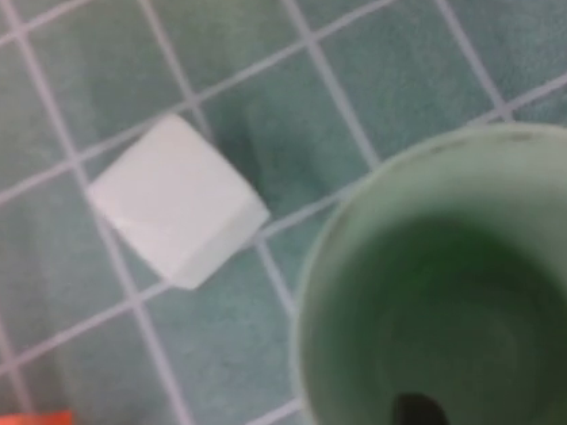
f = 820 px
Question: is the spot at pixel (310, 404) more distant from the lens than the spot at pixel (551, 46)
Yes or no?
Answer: No

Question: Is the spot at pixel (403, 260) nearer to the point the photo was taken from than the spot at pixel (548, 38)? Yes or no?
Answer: Yes

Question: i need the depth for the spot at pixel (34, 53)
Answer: 0.277 m

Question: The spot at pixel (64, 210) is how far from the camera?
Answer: 0.262 m

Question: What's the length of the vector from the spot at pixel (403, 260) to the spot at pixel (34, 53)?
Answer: 0.146 m

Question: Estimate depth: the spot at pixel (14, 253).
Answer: 0.260 m

